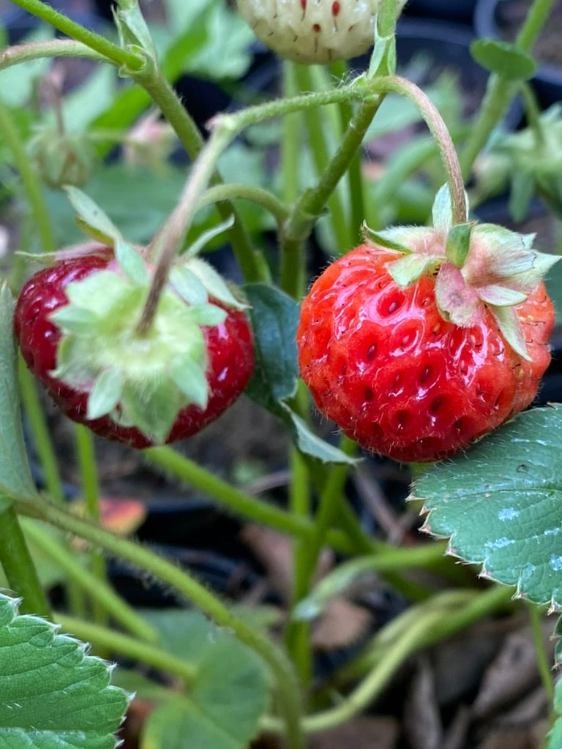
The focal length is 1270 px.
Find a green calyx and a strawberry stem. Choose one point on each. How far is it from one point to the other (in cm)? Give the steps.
Green calyx: at (135, 354), depth ≈ 11.3 cm
Strawberry stem: at (181, 221), depth ≈ 10.7 cm
Gap in the image plane ≈ 1.2 cm
Depth gap = 11.3 − 10.7 = 0.6 cm
Distance = √(gap in the image plane² + depth gap²) = √(1.2² + 0.6²) = 1.3 cm
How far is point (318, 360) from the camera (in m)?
0.126
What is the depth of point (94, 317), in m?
0.112
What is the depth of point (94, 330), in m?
0.112
